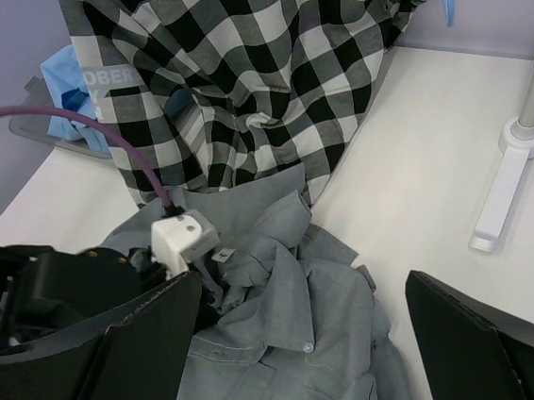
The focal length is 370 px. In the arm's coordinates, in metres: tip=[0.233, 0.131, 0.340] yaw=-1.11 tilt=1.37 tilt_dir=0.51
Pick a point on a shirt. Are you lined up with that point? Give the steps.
Shirt: at (279, 73)
Spot straight below the gripper: (368, 372)
Gap right in the picture ≈ -0.083 m
Gap up in the picture ≈ 0.392 m
Picture right, in the arm's axes = (cos(yaw), sin(yaw)) = (cos(-1.11), sin(-1.11)) = (0.445, -0.896)
Picture up, in the arm's axes = (-sin(yaw), cos(yaw)) = (0.896, 0.445)
Move = gap right · picture right + gap up · picture up = -0.083 · (0.445, -0.896) + 0.392 · (0.896, 0.445) = (0.314, 0.249) m
Target = tip + move = (0.233, 0.131) + (0.314, 0.249) = (0.547, 0.380) m
Distance to move = √(0.314² + 0.249²) = 0.401 m
Lined up (within 0.02 m)? 0.401 ≥ 0.02, so no
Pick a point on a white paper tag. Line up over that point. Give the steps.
White paper tag: at (225, 254)
Spot straight below the gripper: (368, 372)
Gap right in the picture ≈ -0.176 m
Gap up in the picture ≈ 0.153 m
Picture right, in the arm's axes = (cos(yaw), sin(yaw)) = (cos(-1.11), sin(-1.11)) = (0.445, -0.896)
Picture up, in the arm's axes = (-sin(yaw), cos(yaw)) = (0.896, 0.445)
Move = gap right · picture right + gap up · picture up = -0.176 · (0.445, -0.896) + 0.153 · (0.896, 0.445) = (0.059, 0.226) m
Target = tip + move = (0.233, 0.131) + (0.059, 0.226) = (0.292, 0.357) m
Distance to move = √(0.059² + 0.226²) = 0.234 m
Lined up already (within 0.02 m)? 0.234 ≥ 0.02, so no
